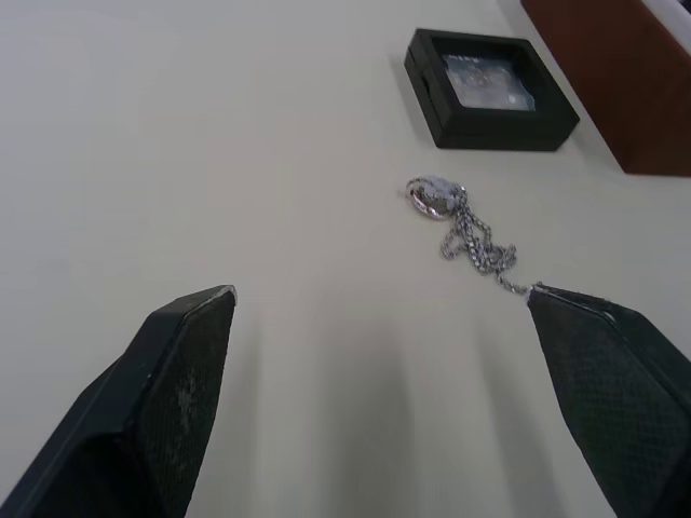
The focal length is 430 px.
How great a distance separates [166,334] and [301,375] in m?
0.072

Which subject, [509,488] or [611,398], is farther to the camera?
[509,488]

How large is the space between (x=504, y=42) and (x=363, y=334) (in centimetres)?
18.6

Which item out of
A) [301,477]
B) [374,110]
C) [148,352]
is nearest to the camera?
[148,352]

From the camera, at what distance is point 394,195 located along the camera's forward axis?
7.29 inches

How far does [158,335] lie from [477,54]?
0.235m

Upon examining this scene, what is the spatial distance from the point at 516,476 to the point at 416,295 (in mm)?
66

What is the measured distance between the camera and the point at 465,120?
195 millimetres

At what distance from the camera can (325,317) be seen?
0.147m

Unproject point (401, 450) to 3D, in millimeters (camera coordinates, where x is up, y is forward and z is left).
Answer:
(-58, 128, -16)

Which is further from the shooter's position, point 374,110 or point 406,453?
point 374,110

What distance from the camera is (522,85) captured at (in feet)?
0.759

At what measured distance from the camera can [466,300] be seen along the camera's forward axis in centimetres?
16.2

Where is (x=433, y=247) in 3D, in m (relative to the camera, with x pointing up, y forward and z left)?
(0.004, 0.174, -0.035)

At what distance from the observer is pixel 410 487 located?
123 mm

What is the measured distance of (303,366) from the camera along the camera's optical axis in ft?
0.448

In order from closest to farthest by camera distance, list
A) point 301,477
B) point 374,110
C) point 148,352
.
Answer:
point 148,352 < point 301,477 < point 374,110

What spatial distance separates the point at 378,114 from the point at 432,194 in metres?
0.056

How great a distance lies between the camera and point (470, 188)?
0.196 meters

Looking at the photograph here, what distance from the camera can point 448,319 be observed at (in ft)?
0.511

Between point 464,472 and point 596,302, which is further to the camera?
point 464,472

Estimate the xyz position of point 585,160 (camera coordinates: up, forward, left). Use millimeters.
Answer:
(51, 222, -125)

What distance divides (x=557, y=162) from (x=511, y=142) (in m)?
0.027
